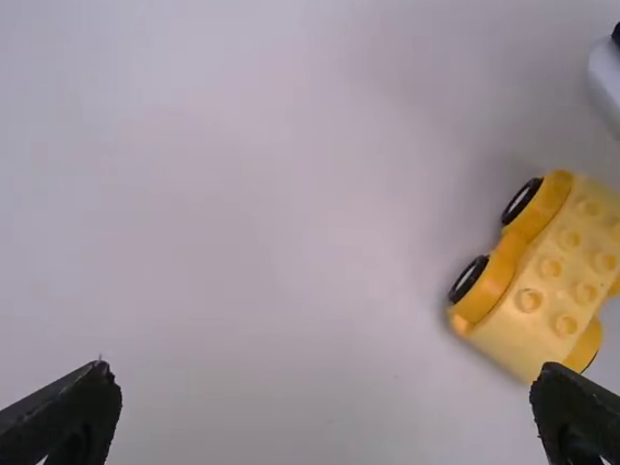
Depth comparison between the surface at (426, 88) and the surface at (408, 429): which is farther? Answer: The surface at (426, 88)
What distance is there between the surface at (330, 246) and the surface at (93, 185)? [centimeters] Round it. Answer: Approximately 13 centimeters
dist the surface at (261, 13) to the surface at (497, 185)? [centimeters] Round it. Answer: Approximately 17 centimeters
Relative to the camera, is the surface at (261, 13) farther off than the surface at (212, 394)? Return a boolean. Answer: True
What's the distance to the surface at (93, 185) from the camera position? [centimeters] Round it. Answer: Approximately 24 centimeters
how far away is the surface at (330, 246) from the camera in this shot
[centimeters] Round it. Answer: Approximately 22 centimeters
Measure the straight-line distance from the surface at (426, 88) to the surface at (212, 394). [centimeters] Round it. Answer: Approximately 20 centimeters
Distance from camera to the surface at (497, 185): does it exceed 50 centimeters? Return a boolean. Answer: False
